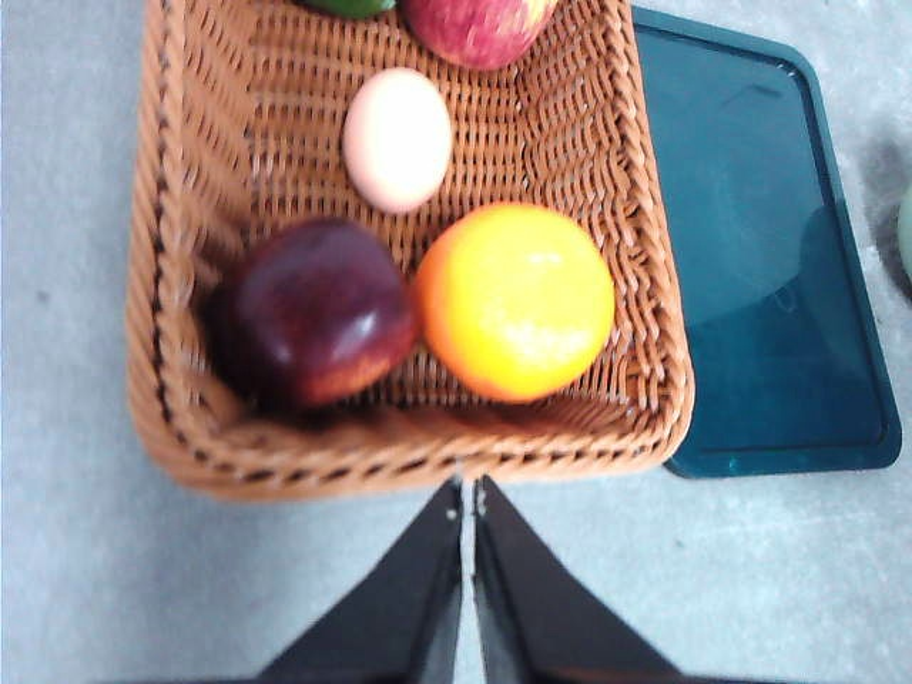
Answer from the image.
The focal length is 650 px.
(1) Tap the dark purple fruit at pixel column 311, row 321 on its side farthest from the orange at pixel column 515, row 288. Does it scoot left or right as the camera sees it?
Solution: right
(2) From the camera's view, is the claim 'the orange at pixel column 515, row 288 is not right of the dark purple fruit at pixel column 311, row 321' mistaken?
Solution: yes
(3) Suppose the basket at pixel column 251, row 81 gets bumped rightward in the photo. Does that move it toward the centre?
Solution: yes
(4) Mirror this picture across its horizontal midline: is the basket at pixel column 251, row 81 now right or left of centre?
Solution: left
